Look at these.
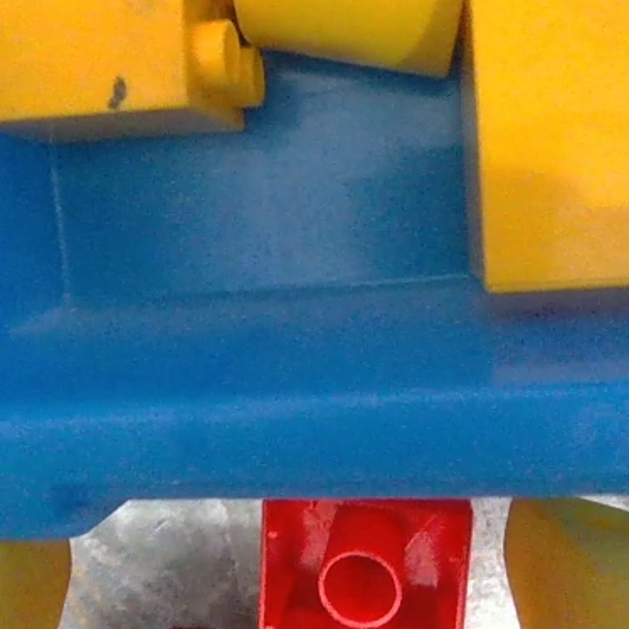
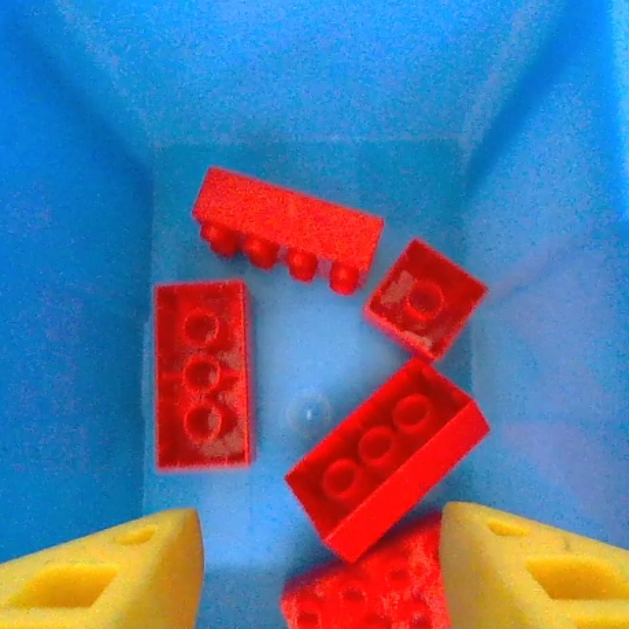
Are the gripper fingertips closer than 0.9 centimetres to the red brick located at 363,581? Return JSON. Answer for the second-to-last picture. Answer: {"result": false}
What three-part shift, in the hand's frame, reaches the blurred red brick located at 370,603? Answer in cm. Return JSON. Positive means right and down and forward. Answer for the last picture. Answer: {"right_cm": 1.7, "down_cm": 8.2, "forward_cm": 4.9}
